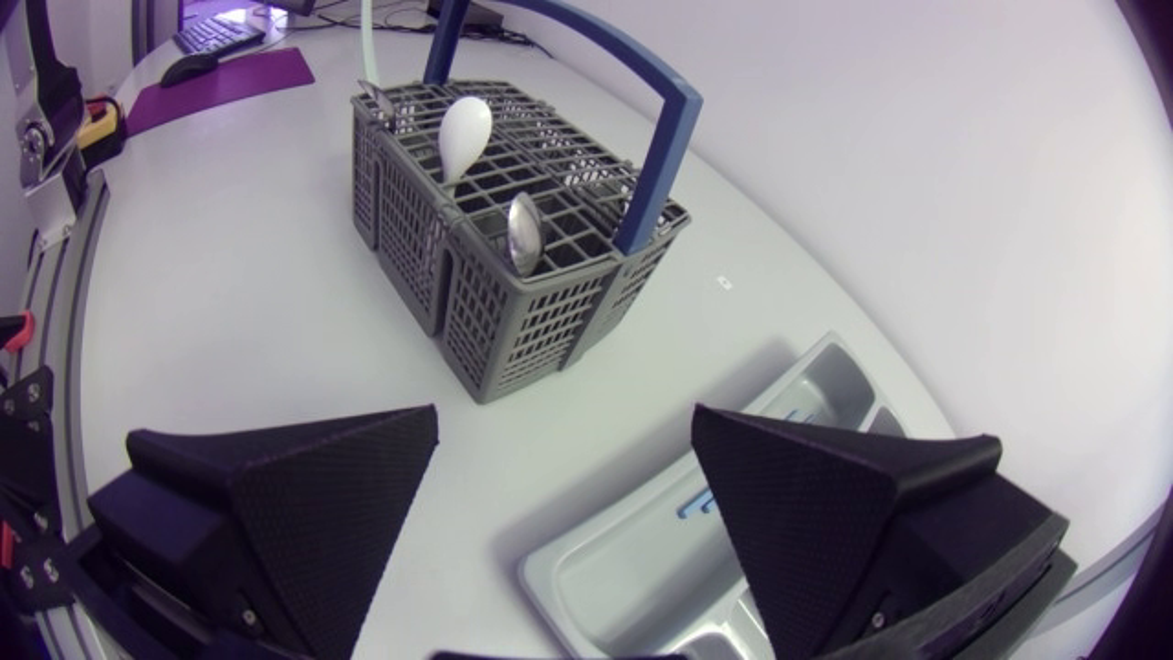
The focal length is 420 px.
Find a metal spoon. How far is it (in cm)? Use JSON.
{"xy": [523, 224], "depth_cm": 16.5}
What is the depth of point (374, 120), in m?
0.224
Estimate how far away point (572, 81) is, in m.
0.769
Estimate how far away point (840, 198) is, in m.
0.536
